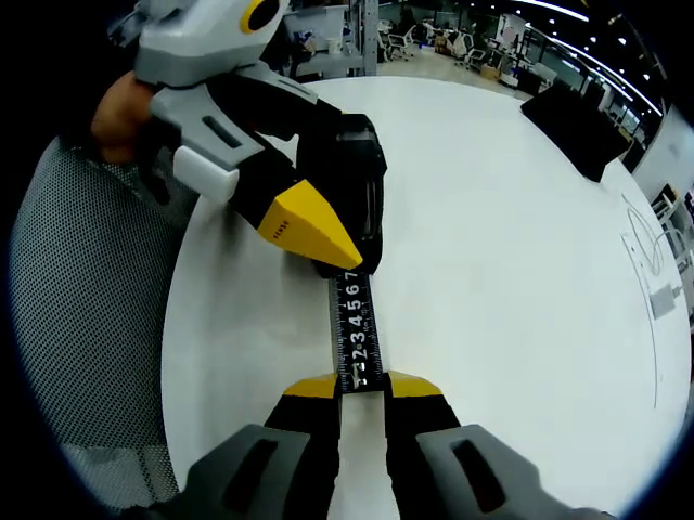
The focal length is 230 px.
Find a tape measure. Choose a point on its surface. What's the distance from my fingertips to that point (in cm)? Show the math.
Where the fingertips would meet: at (362, 371), depth: about 12.5 cm
Tape measure: at (355, 335), depth: about 12.2 cm
Ahead = object depth - fingertip depth = 12.2 - 12.5 = -0.3 cm
Right of the fingertips: about -0.4 cm
Down from the fingertips: about -2.4 cm
Total distance = sqrt(ahead^2 + right^2 + down^2) = sqrt((-0.3)^2 + (-0.4)^2 + (-2.4)^2) = 2.5 cm
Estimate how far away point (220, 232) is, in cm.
17.7
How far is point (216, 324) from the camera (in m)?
0.139
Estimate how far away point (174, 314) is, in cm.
14.2
